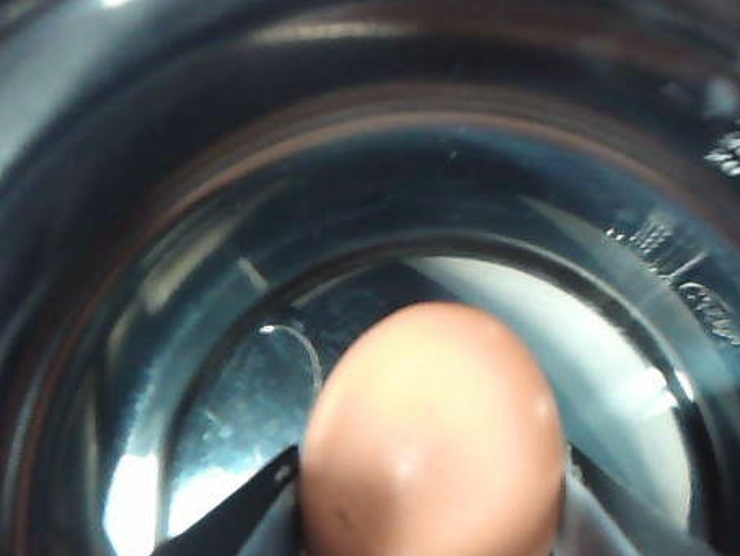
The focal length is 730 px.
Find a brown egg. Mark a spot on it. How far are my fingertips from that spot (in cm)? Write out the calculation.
Where the fingertips would meet: pixel (429, 464), depth ≈ 13.4 cm
Brown egg: pixel (434, 445), depth ≈ 10.3 cm
Forward = object depth − fingertip depth = 10.3 − 13.4 = -3.1 cm
Right of the fingertips ≈ 0.1 cm
Down from the fingertips ≈ -0.8 cm
Total distance = √(forward² + right² + down²) = √((-3.1)² + 0.1² + (-0.8)²) = 3.2 cm
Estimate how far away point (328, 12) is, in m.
0.12
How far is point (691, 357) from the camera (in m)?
0.18
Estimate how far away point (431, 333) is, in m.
0.12
